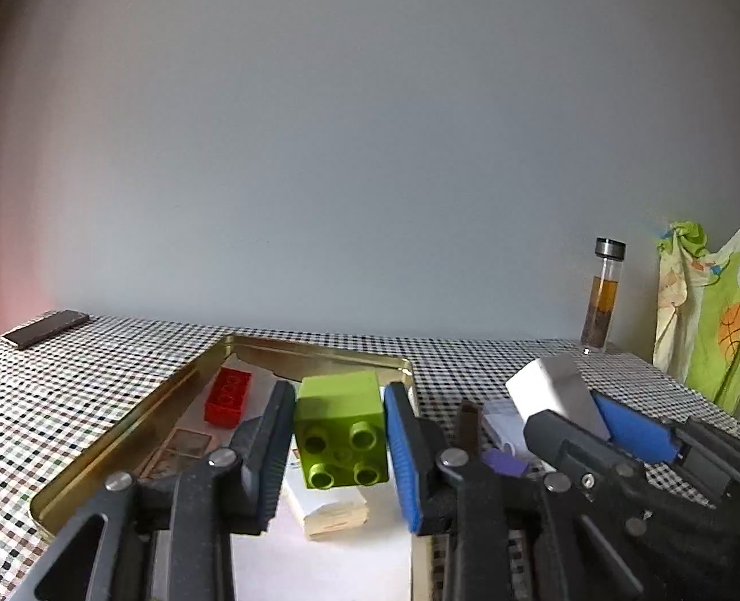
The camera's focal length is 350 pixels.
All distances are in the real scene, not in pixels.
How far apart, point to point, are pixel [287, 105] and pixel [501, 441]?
Around 51.5 centimetres.

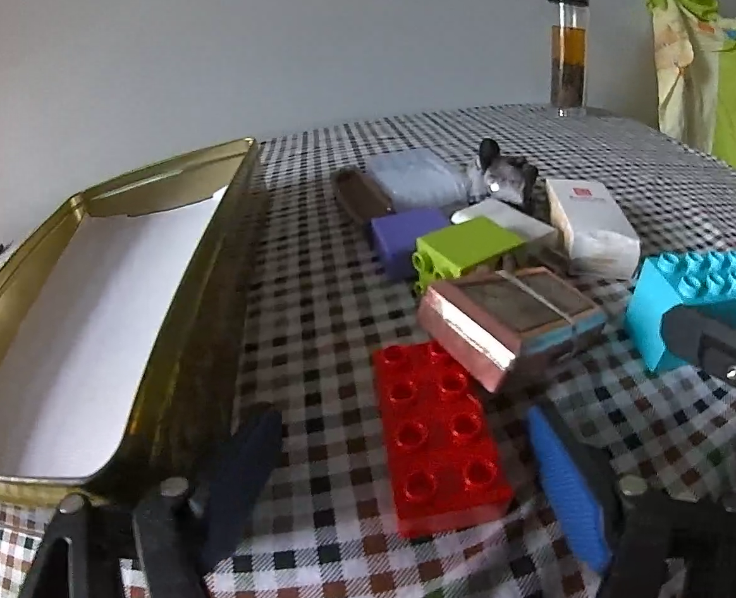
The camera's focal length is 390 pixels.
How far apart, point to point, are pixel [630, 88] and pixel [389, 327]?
Around 71.8 centimetres.

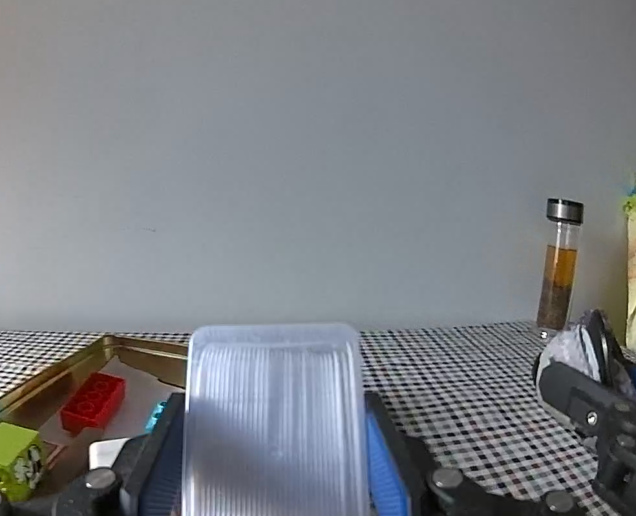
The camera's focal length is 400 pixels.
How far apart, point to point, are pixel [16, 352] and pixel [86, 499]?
Around 45.6 centimetres.

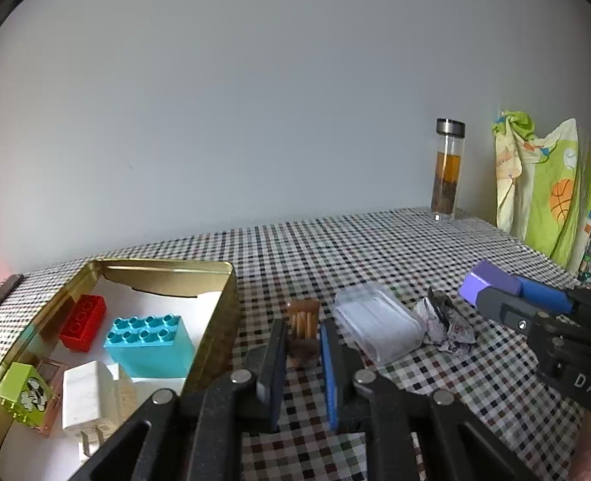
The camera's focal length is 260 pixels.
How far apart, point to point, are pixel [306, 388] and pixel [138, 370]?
Around 12.9 centimetres.

